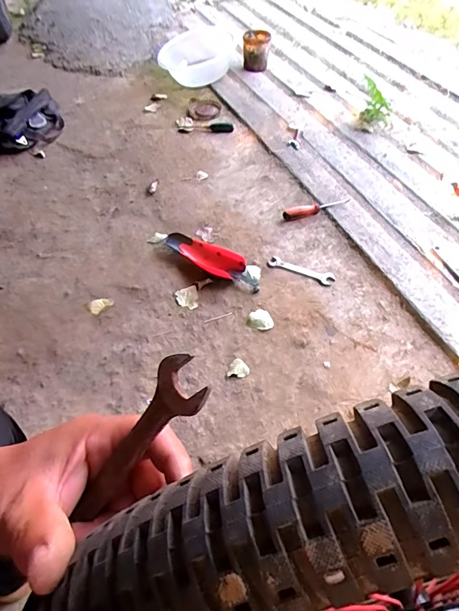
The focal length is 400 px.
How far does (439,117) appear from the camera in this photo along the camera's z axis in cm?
145.5

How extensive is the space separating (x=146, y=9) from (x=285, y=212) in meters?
1.14

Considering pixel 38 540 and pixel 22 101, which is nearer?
pixel 38 540

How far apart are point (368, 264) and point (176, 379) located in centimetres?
92.4

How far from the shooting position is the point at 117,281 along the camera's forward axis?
1.05 metres

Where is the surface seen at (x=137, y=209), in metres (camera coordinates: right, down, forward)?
(-0.283, -0.294, 1.235)

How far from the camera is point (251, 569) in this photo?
0.389 ft

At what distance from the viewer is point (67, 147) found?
4.782 ft

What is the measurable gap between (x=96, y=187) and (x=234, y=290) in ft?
2.08

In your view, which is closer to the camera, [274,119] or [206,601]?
[206,601]

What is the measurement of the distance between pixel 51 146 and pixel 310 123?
0.94 metres

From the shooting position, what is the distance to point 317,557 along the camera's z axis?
0.371 feet

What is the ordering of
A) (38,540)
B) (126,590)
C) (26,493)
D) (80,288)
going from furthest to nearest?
(80,288) → (26,493) → (38,540) → (126,590)

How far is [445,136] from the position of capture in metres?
1.38

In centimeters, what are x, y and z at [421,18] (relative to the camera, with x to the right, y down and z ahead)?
(99.7, -149.4, 209.4)

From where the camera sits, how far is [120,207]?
4.105ft

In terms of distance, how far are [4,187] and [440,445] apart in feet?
5.04

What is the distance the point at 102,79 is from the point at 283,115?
0.81m

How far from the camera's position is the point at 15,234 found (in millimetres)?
1177

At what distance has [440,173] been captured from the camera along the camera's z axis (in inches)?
49.78

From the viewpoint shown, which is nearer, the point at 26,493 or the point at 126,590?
the point at 126,590

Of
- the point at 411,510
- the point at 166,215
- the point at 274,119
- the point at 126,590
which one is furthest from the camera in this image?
the point at 274,119

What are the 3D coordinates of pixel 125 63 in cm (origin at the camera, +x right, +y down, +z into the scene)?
(-43.0, -100.6, 167.1)
